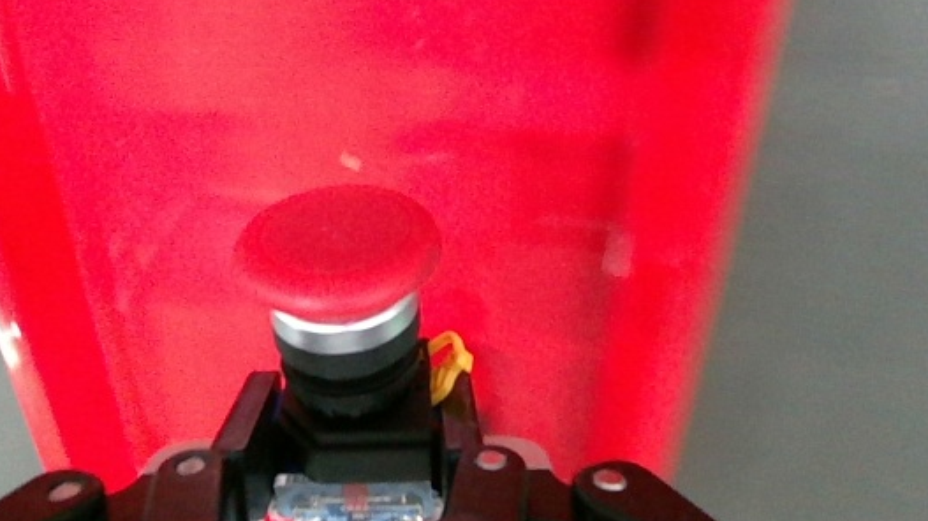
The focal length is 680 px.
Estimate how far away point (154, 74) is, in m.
0.240
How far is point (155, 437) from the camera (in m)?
0.329
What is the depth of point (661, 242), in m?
0.228
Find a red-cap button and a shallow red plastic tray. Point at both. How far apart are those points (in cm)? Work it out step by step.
Red-cap button: at (333, 254), depth: about 12.3 cm
Shallow red plastic tray: at (180, 2), depth: about 22.7 cm
Offset across the image: about 9.5 cm
Depth offset = 22.7 - 12.3 = 10.4 cm
Total distance = sqrt(offset across the image^2 + depth offset^2) = sqrt(9.5^2 + 10.4^2) = 14.1 cm
